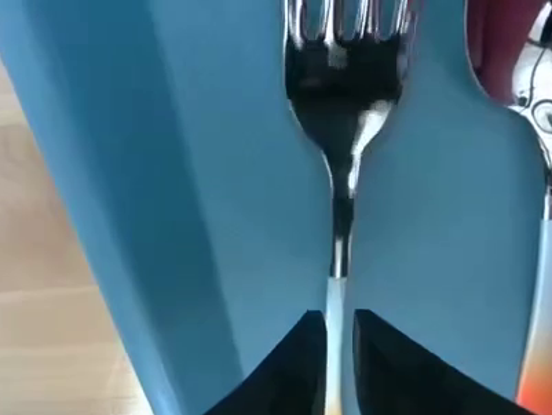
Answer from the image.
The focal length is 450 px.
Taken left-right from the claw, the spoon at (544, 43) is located 3.9 cm right.
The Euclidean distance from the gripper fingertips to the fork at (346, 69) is 5.9 cm.
